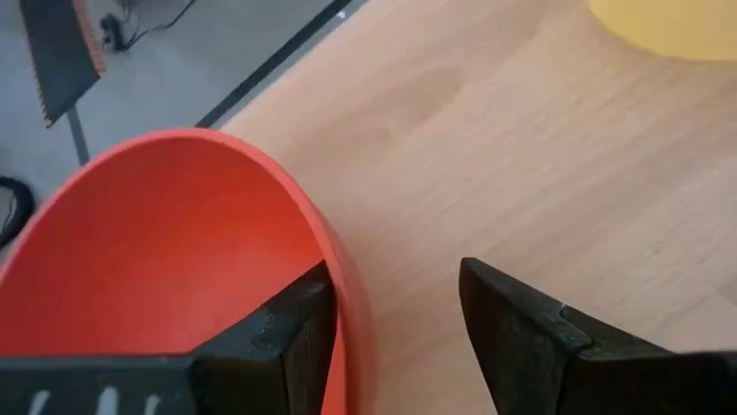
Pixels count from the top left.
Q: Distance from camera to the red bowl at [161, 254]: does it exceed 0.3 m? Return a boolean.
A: false
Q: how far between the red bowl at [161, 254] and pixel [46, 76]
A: approx. 2.846 m
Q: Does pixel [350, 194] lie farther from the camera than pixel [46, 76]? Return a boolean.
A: false
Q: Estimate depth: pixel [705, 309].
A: approx. 0.117 m
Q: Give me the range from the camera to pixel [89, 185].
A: approx. 0.132 m
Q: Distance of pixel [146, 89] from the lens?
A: approx. 1.848 m
